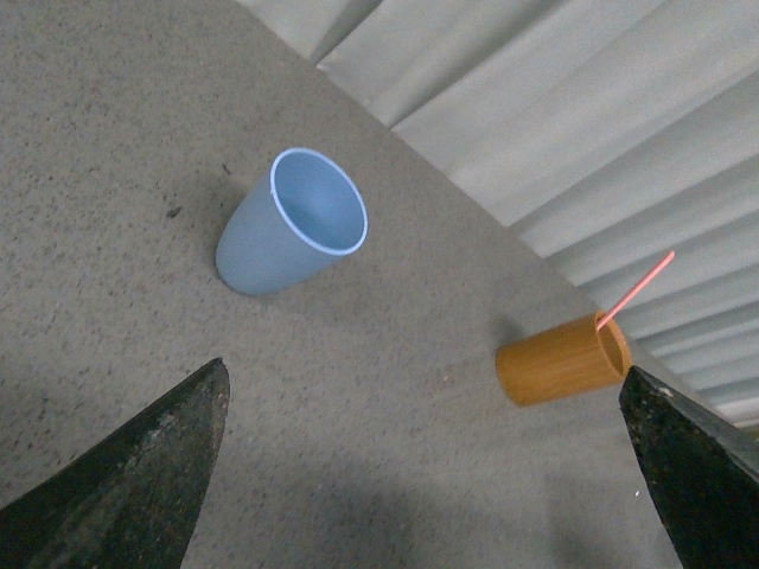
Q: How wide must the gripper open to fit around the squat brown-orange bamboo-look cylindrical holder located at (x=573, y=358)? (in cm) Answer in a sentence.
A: The squat brown-orange bamboo-look cylindrical holder located at (x=573, y=358) measures 7.4 centimetres across.
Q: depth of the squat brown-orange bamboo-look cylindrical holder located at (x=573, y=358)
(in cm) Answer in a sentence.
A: From the lens, the squat brown-orange bamboo-look cylindrical holder located at (x=573, y=358) is about 50.0 centimetres away.
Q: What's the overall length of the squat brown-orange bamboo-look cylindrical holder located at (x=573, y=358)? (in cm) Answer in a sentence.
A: From one end to the other, the squat brown-orange bamboo-look cylindrical holder located at (x=573, y=358) is roughly 14.3 centimetres.
